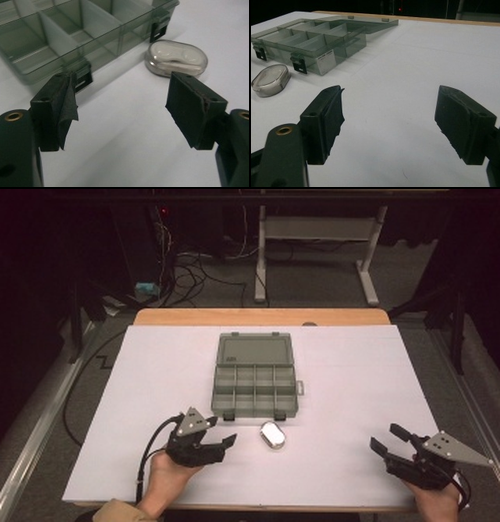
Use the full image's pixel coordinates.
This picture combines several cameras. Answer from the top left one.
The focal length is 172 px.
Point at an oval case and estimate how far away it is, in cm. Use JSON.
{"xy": [176, 58], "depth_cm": 17.6}
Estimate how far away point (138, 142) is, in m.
0.14
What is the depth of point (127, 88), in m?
0.17
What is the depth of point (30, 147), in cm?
5.7
